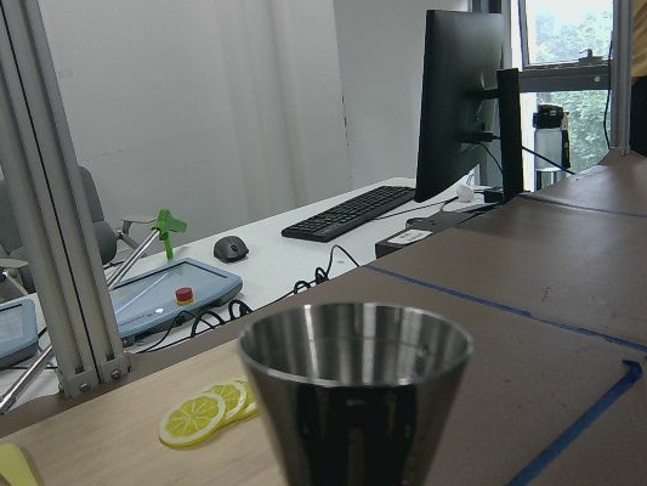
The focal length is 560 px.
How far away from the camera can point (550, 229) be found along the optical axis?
2.938 feet

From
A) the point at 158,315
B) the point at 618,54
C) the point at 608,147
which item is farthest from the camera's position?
the point at 608,147

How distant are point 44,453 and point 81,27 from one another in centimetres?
227.3

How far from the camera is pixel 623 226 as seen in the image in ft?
2.856

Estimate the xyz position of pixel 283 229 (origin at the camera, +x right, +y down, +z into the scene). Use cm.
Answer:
(-9.8, -3.4, 138.0)

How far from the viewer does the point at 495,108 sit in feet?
4.117

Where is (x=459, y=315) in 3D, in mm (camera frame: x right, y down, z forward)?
(156, 83, 656)

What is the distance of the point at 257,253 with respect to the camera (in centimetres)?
127.2

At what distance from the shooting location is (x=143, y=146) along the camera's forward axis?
8.401ft

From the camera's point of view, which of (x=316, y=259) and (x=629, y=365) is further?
(x=316, y=259)

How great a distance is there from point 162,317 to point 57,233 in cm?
41.9

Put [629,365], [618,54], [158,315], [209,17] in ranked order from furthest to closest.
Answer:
[209,17] > [618,54] > [158,315] > [629,365]

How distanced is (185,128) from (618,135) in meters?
1.949

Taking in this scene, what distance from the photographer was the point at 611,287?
2.233ft

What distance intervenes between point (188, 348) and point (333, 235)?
2.303ft

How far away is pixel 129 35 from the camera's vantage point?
2441 millimetres

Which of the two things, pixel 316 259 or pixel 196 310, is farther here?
pixel 316 259

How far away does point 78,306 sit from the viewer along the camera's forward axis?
55.1 centimetres

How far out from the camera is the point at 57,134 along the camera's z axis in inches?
20.32

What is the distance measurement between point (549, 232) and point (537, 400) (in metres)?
0.455

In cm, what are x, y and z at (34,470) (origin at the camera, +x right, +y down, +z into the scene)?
(-22.8, 18.0, 43.9)

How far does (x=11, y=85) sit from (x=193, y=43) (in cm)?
232.2

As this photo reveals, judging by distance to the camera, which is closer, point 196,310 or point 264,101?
point 196,310
